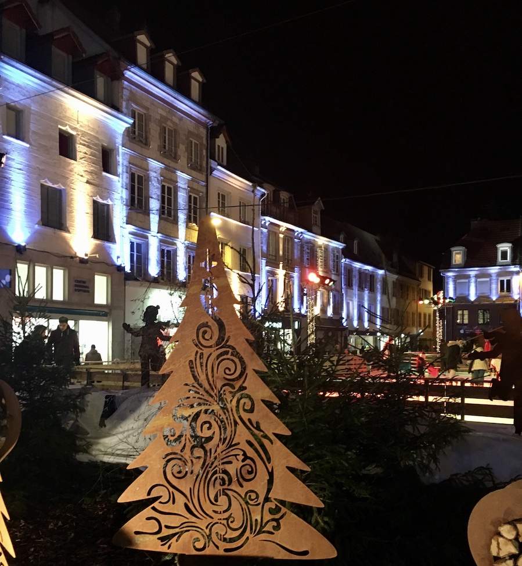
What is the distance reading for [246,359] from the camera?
456 centimetres

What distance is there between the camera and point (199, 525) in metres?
4.56

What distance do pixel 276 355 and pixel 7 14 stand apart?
19.5m

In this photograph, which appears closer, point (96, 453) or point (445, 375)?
point (96, 453)

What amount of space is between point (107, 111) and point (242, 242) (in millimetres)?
12238

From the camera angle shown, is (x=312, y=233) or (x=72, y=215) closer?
(x=72, y=215)

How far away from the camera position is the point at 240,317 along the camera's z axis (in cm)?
645

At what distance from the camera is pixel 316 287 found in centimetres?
1630

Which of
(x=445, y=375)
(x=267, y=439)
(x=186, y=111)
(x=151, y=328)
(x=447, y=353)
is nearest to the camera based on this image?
(x=267, y=439)

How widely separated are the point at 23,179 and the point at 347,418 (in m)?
18.5

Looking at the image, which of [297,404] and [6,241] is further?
[6,241]

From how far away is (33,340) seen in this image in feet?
25.4

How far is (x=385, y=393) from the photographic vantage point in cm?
561

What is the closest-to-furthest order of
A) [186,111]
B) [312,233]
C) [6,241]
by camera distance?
[6,241] → [186,111] → [312,233]

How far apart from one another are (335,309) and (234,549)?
145 feet

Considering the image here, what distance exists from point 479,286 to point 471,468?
47511mm

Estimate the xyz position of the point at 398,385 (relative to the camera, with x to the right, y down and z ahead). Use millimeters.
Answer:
(1203, 899, 5590)

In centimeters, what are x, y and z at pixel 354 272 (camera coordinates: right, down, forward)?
(758, -87, 5162)

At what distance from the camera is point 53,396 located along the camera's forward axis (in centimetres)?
760

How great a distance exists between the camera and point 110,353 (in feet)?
80.2

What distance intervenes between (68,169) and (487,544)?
22.1 meters

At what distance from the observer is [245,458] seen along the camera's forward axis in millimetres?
4531

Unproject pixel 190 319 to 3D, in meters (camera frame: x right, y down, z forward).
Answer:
(-0.52, 0.28, 4.76)
